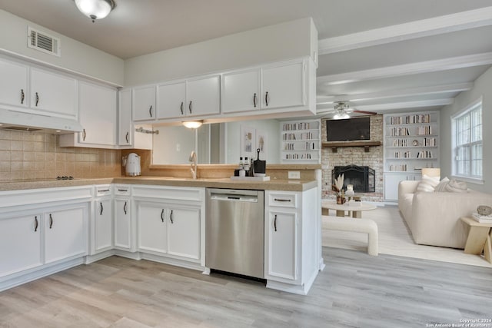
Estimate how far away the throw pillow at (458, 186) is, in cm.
407.8
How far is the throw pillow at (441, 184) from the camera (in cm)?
451.6
